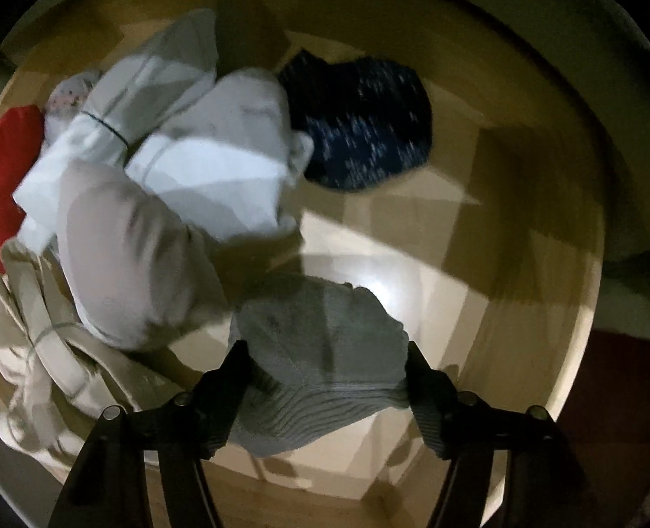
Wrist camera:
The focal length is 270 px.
How far into the scene is the point at 354,215, counting from the camera (mm)? Just the number.

145

From where this photo was taken, how far away is the point at 302,470 (mm)? Just the number.

134

What distance separates the point at 406,367 from the camera (mm)? Just the number.

92

In this picture, how far from the camera is the point at 360,71 (mm)? Just the number.

120

How far from the point at 359,165 is the point at 373,255 (mm)? Just the number.

49

From the camera, how far is the point at 373,255 (mm)? Just the number.

145

I want to know how far the point at 359,165 is from the camera. Measure in mm. Just the number.

126

Length of the straight line joining the point at 302,470 and the point at 360,71 (mm)? Just the number.

242

